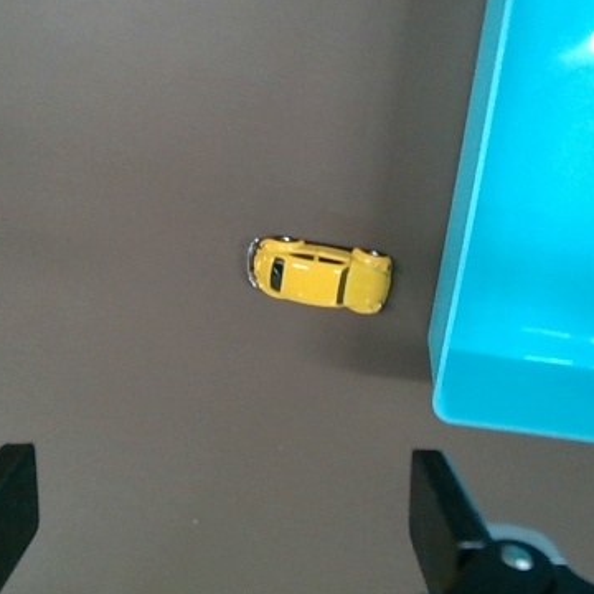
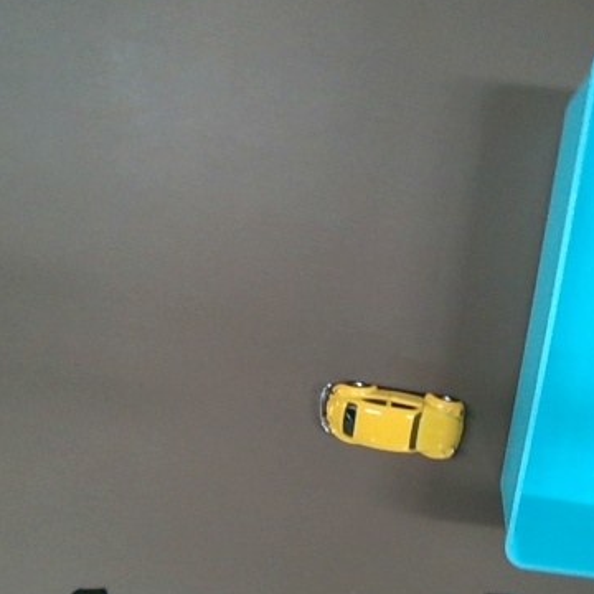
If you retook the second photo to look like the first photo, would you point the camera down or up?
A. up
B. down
B.
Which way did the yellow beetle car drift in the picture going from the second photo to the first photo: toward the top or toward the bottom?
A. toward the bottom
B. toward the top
B.
